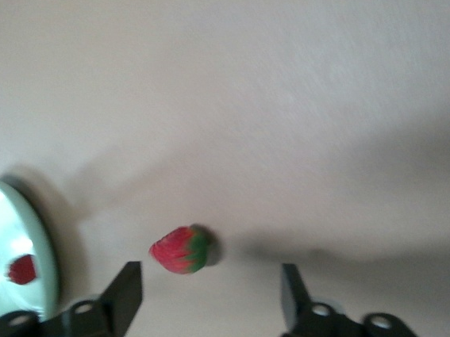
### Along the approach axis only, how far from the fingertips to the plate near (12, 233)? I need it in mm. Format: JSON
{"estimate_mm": 196}

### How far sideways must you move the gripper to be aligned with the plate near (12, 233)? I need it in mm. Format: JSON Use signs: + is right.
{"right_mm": -250}

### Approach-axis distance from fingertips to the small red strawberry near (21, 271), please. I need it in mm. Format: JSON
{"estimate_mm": 152}

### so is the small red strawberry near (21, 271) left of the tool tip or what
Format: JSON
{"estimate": true}

